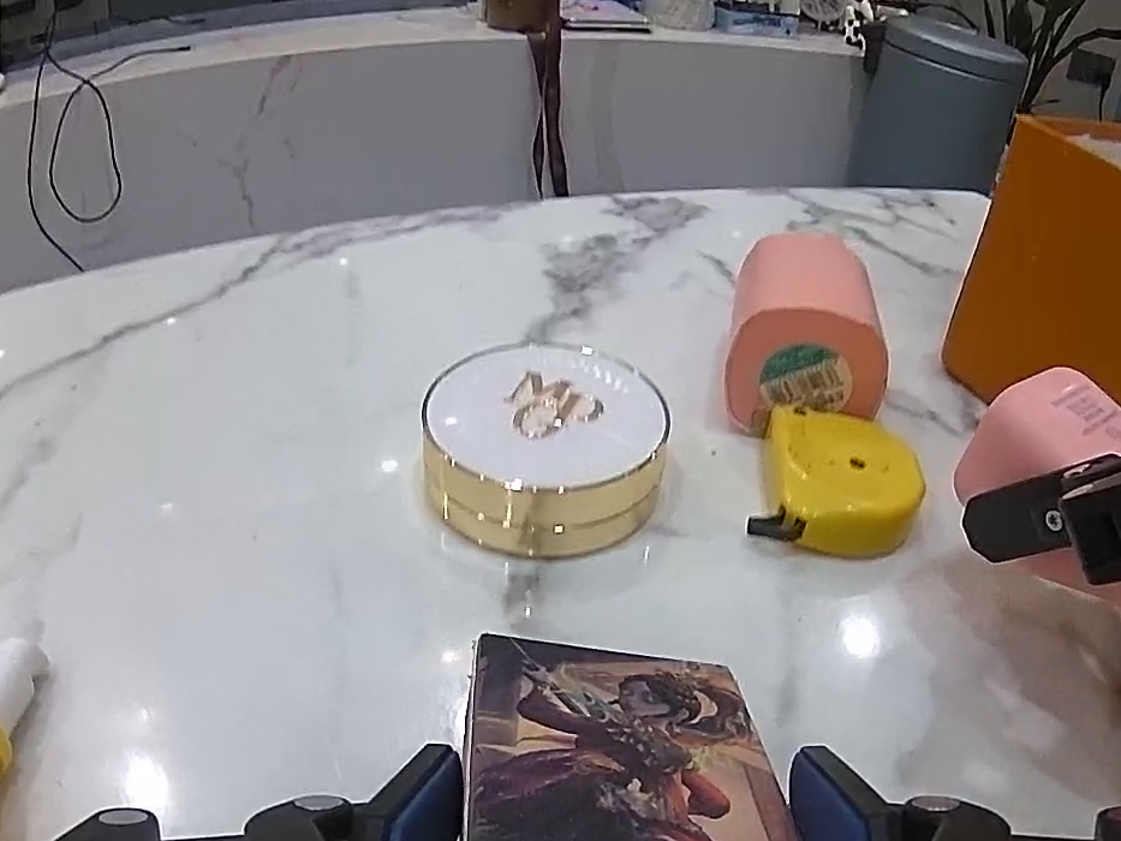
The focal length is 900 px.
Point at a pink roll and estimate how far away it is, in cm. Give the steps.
Pixel: (808, 337)
Edge pixels: (730, 338), (879, 318)
Size in the image = sqrt((879 - 730)^2 + (338 - 318)^2) = 150 px
Actual size: about 5.0 cm
Depth = focal length * actual size / size in the image = 900 * 5.0 / 150 = 30.0 cm
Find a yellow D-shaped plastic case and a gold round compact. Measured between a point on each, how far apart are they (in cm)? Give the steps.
Yellow D-shaped plastic case: at (847, 483), depth: about 27.2 cm
Gold round compact: at (541, 440), depth: about 25.8 cm
Difference across the image: about 9.3 cm
Depth difference = 27.2 - 25.8 = 1.4 cm
Distance = sqrt(difference across the image^2 + depth difference^2) = sqrt(9.3^2 + 1.4^2) = 9.4 cm
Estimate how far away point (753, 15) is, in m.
1.355
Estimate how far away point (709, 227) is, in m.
0.450
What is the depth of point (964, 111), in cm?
123.9
